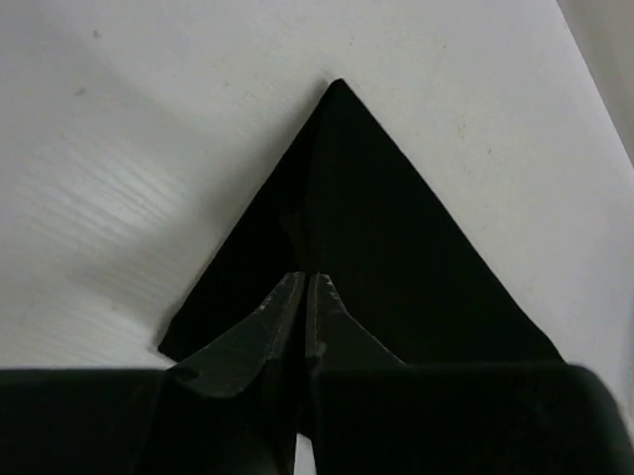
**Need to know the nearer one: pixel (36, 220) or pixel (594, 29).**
Pixel (36, 220).

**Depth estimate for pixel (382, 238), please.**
30.2 cm.

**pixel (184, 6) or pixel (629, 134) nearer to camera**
Pixel (184, 6).

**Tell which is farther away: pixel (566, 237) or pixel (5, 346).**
Pixel (566, 237).

